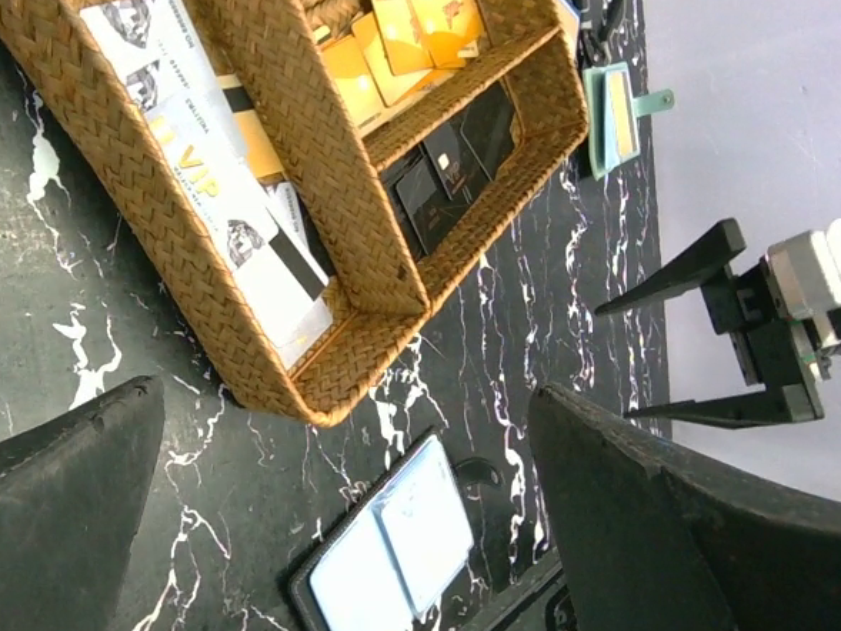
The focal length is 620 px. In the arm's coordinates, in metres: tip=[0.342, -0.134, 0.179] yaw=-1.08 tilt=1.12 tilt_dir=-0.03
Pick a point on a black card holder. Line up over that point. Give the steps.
Black card holder: pixel (307, 608)
Going straight down, the gripper lands at: (69, 363)
Offset right in the picture ~ 0.128 m
Offset up in the picture ~ -0.143 m
Picture right, in the arm's axes = (cos(yaw), sin(yaw)) = (cos(-1.08), sin(-1.08)) = (0.471, -0.882)
Picture up, in the arm's axes = (-sin(yaw), cos(yaw)) = (0.882, 0.471)
Move = offset right * picture right + offset up * picture up = 0.128 * (0.471, -0.882) + (-0.143) * (0.882, 0.471) = (-0.066, -0.180) m
Goal = tip + move = (0.342, -0.134) + (-0.066, -0.180) = (0.276, -0.314) m
Distance to move = sqrt((-0.066)**2 + (-0.180)**2) = 0.192 m
Lined up to begin with (within 0.02 m)? 0.192 >= 0.02, so no
